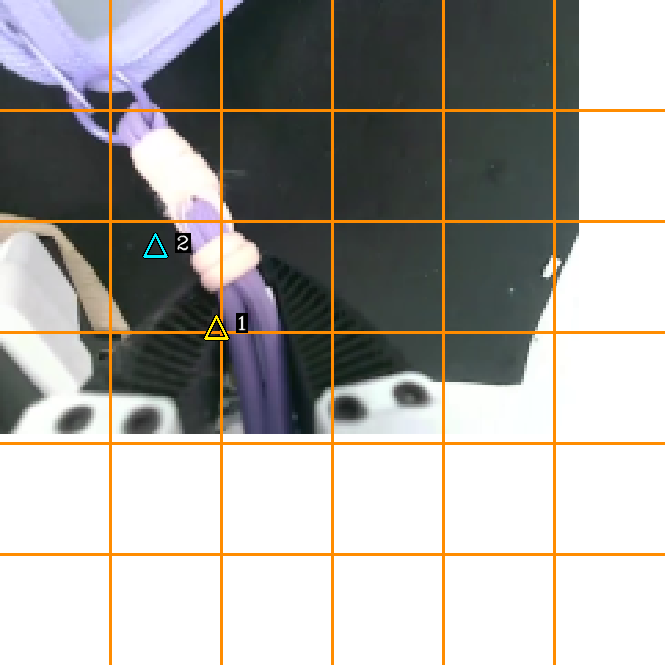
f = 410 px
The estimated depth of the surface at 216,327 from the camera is 10.0 centimetres.
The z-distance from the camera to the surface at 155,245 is 22.5 centimetres.
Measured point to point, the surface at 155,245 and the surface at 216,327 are 13.7 centimetres apart.
